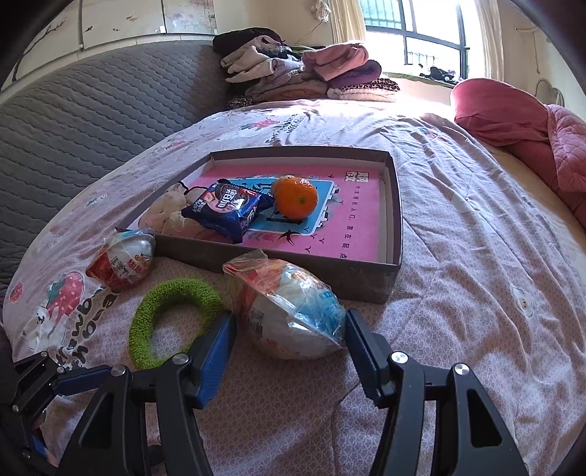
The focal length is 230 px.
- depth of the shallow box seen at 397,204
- About 7.0 in.
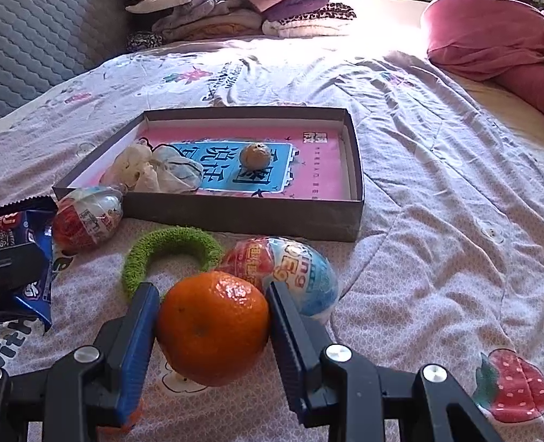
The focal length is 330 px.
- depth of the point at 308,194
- About 12.3 in.
